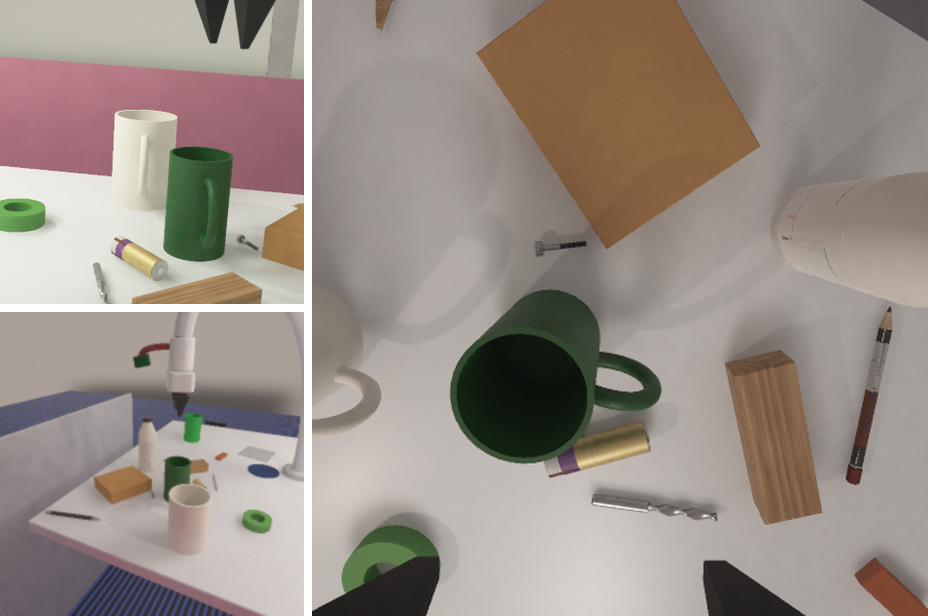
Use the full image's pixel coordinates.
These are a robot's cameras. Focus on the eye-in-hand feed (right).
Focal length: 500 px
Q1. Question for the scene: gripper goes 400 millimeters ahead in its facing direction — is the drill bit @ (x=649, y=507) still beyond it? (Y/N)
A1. N.

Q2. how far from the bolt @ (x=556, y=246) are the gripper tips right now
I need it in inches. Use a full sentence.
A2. The distance from the fingertips to the bolt @ (x=556, y=246) is 8.8 inches.

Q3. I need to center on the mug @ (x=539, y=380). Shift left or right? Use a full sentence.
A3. Relative to the gripper, the mug @ (x=539, y=380) is on the left.

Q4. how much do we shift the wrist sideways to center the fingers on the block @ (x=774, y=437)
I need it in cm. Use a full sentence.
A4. The lateral offset of the block @ (x=774, y=437) from the gripper fingertips is 11.0 centimeters right.

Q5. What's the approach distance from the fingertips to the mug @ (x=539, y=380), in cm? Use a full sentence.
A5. The fingertips would draw level with the mug @ (x=539, y=380) after a forward move of 21.5 centimeters.

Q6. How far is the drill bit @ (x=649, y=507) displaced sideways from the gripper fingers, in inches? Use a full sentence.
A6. The horizontal offset in the image from the tool tip to the drill bit @ (x=649, y=507) is 1.3 inches right.

